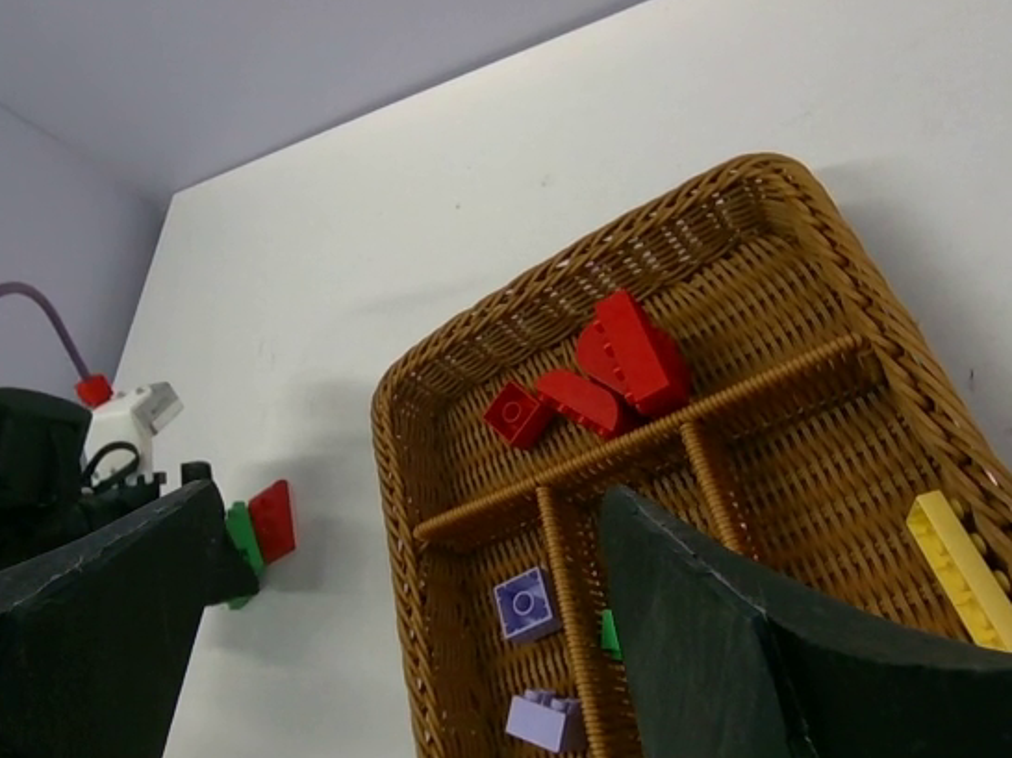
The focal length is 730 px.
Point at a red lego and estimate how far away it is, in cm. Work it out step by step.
Location: (516, 414)
Endpoints: (502, 436), (533, 396)
Apparent span = √((533 - 502)² + (436 - 396)²) = 51 px
Real span ≈ 3.1 cm
Distance = focal length × real span / apparent span = 730 × 3.1 / 51 = 44.4 cm
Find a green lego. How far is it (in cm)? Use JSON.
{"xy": [240, 525], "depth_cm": 57.7}
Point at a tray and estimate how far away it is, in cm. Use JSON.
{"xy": [823, 417], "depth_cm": 36.3}
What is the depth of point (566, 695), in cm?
39.2
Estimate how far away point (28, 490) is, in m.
0.410
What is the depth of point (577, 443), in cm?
44.3
